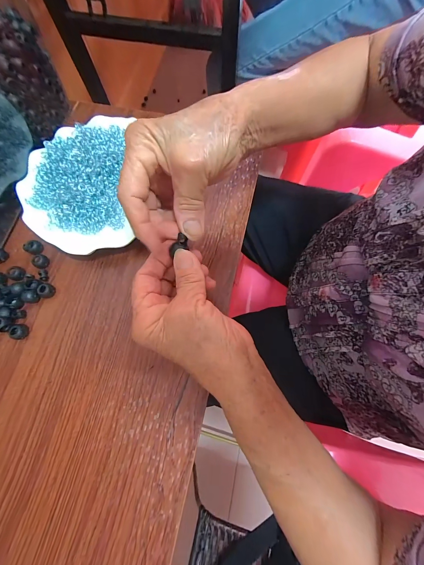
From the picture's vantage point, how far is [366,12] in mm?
415

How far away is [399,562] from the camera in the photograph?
5.85 inches

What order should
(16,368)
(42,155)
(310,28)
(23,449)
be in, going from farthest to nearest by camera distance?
(310,28) → (42,155) → (16,368) → (23,449)

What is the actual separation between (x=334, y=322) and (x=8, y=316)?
1.178 feet

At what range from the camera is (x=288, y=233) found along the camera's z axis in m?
0.407

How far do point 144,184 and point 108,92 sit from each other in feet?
4.058

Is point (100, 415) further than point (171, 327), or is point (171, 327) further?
point (100, 415)

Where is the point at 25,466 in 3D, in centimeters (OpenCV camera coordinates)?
(-17.2, 17.0, 21.2)

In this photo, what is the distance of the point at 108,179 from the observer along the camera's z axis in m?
0.274

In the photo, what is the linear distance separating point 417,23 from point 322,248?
0.683 feet

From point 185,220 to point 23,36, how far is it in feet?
0.959

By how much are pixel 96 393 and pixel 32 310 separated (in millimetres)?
119

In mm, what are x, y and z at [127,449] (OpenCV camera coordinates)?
(-78, 155, 213)

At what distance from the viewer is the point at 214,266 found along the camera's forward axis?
266mm

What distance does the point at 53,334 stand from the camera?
246mm

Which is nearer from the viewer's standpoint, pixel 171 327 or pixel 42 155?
pixel 171 327

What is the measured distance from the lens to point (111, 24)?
0.457 meters

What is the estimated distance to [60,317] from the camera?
251 mm

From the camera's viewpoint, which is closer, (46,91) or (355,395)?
(355,395)

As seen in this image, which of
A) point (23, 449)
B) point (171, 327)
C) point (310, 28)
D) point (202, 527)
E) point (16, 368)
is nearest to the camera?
point (171, 327)

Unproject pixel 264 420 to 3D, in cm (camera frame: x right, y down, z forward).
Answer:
(3.4, 9.0, 15.1)

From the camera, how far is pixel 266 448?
154 mm

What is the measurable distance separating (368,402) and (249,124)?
298 millimetres
